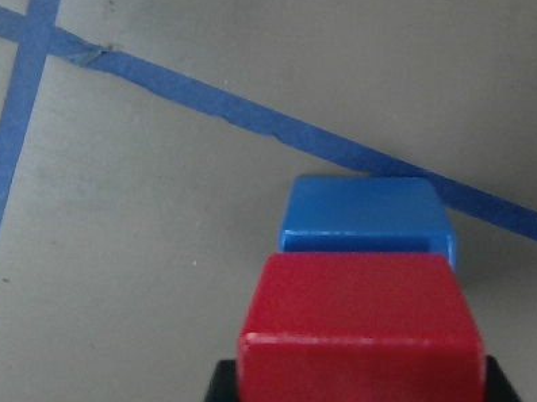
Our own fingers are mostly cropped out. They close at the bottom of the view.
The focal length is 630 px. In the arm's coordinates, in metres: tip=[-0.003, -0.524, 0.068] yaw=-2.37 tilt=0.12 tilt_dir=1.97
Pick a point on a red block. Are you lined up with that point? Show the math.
Red block: at (363, 353)
Going straight down, the gripper lands at: (353, 391)
Offset right in the picture ≈ 0.002 m
Offset up in the picture ≈ 0.022 m
Picture right, in the arm's axes = (cos(yaw), sin(yaw)) = (cos(-2.37), sin(-2.37)) = (-0.717, -0.697)
Picture up, in the arm's axes = (-sin(yaw), cos(yaw)) = (0.697, -0.717)
Move = offset right * picture right + offset up * picture up = 0.002 * (-0.717, -0.697) + 0.022 * (0.697, -0.717) = (0.014, -0.017) m
New position = tip + move = (-0.003, -0.524) + (0.014, -0.017) = (0.011, -0.541) m
Length of the move = sqrt(0.014^2 + (-0.017)^2) = 0.022 m
Lined up (within 0.02 m)? 0.022 >= 0.02, so no
